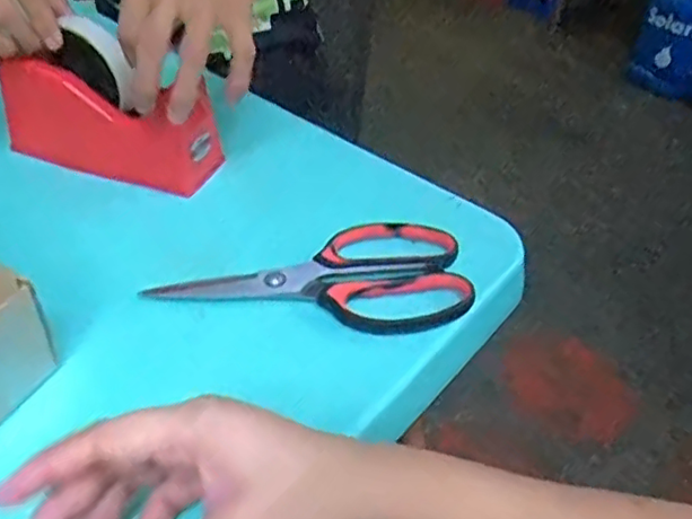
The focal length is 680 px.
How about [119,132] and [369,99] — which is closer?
[119,132]

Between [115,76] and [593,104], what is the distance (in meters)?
0.40

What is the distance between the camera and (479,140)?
765 millimetres

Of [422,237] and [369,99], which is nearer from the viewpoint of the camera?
[422,237]

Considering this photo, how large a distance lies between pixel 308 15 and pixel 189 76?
1.667 feet

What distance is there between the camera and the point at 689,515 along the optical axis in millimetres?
330

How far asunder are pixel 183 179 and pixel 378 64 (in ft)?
1.29

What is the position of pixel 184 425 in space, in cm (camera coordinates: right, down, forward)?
(-6.5, 6.7, 27.3)

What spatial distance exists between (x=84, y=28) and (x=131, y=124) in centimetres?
7.3

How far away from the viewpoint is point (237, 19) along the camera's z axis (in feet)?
1.48

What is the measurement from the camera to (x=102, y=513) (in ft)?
0.97

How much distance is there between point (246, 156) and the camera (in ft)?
1.82

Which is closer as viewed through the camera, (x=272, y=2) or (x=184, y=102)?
(x=184, y=102)

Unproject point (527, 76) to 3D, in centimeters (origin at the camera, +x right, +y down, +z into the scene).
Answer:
(17.4, -17.5, 64.6)

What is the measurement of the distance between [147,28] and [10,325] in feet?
0.66

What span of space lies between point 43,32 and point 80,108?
5.7 centimetres

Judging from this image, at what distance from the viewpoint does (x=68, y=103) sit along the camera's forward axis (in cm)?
50.2

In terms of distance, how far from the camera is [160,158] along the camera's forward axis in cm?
50.9

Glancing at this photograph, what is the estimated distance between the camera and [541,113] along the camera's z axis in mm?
656

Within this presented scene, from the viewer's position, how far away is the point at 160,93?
1.460ft

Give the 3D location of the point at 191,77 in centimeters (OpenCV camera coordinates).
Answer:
(-10.1, -12.0, 44.6)

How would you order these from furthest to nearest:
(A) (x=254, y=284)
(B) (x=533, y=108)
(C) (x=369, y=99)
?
(C) (x=369, y=99)
(B) (x=533, y=108)
(A) (x=254, y=284)

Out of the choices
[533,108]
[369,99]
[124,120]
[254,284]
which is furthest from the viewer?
[369,99]
